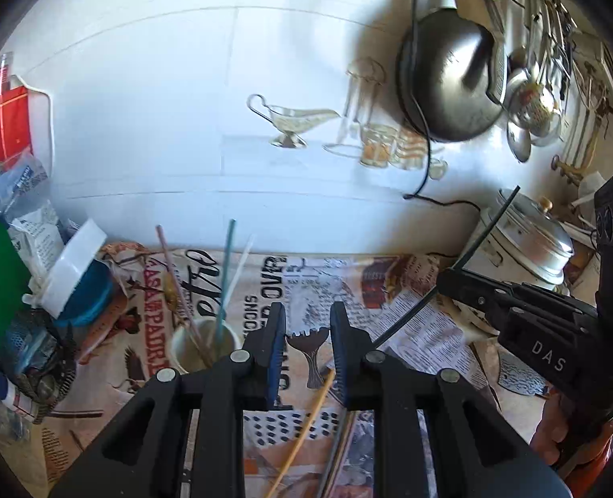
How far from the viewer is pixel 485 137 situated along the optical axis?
1.203 feet

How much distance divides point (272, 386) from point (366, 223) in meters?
0.424

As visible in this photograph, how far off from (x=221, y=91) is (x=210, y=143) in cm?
8.2

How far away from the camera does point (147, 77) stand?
232mm

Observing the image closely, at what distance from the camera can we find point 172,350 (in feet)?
0.798

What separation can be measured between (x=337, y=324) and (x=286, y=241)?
0.369m

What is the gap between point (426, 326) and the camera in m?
0.441

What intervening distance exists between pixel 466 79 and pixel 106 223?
2.157 feet

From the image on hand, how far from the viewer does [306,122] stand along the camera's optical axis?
0.330 m

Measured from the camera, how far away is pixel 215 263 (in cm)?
43.8

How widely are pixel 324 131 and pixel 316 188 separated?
98 millimetres

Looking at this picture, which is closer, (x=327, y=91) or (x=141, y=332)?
(x=327, y=91)

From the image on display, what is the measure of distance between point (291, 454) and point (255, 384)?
0.911ft

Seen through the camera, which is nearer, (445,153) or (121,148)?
(121,148)

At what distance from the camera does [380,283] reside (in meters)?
0.521

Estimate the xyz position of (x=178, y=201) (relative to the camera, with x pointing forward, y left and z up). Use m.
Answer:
(0.373, 0.218, 0.081)

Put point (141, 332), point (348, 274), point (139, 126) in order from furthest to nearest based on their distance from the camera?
point (348, 274)
point (141, 332)
point (139, 126)

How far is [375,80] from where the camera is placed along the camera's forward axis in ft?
0.965

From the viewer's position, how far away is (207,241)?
435mm

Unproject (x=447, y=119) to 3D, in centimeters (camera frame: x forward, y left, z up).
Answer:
(28.3, -20.7, 19.2)

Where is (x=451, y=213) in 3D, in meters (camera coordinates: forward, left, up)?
(0.486, -0.329, 0.080)

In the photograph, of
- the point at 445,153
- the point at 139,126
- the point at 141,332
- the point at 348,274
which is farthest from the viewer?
the point at 348,274

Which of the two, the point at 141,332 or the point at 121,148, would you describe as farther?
the point at 141,332
